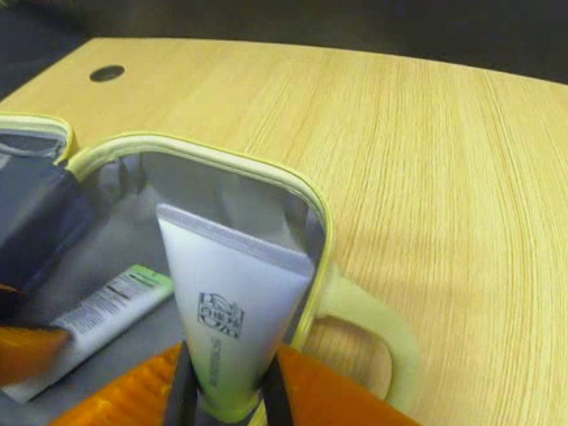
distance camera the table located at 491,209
Roughly 37 cm
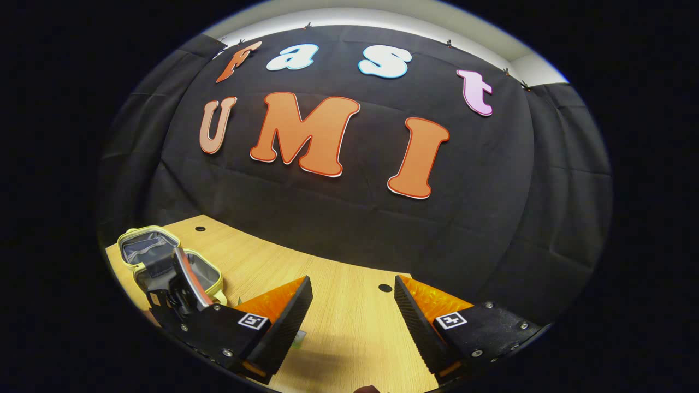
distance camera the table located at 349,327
Roughly 39 cm
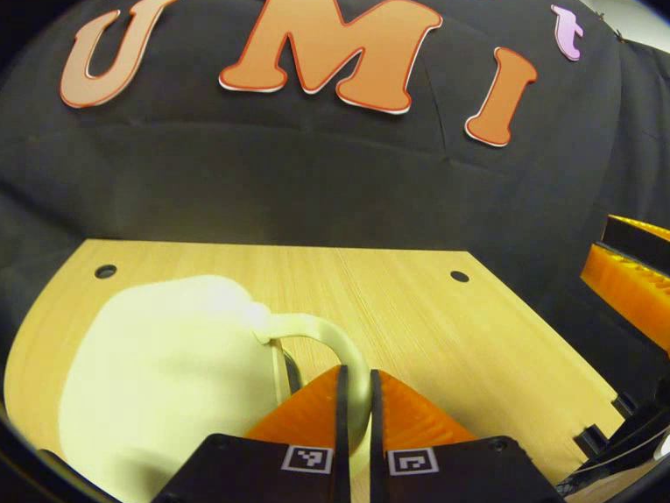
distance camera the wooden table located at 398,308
Roughly 57 cm
